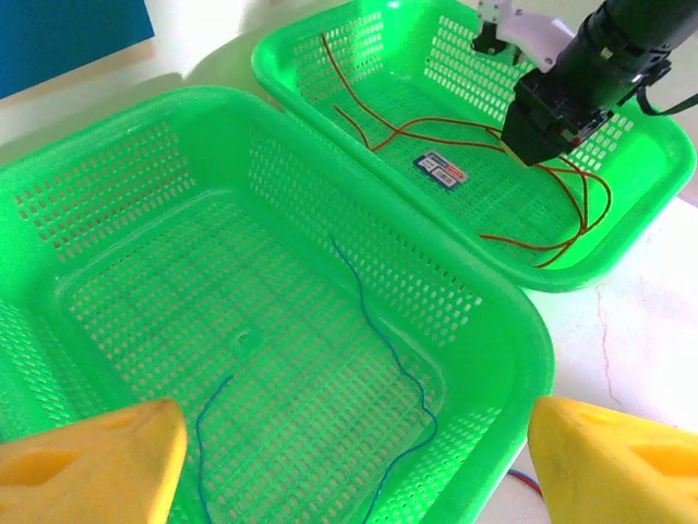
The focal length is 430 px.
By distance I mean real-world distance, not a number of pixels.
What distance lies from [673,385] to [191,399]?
1.272 feet

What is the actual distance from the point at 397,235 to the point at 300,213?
0.106m

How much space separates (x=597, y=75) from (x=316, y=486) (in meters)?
0.344

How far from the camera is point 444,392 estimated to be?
330 mm

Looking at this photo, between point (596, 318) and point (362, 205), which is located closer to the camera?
point (362, 205)

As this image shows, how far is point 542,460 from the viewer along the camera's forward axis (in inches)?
3.51

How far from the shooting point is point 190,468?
291 mm

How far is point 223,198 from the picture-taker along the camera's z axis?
1.384ft

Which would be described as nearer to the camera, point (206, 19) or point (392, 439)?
point (392, 439)

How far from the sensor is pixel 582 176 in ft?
1.467

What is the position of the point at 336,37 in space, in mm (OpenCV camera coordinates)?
(-15, -249, 475)

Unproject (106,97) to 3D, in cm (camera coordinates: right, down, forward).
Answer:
(-20.5, -13.8, 35.7)

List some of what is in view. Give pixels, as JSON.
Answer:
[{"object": "blue cable", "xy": [383, 338]}]

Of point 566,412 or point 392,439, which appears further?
point 392,439

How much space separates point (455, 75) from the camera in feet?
1.686

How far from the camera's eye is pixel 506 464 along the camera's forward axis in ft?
0.727

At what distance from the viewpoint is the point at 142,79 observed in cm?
37.2

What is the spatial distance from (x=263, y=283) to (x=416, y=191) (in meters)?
0.154
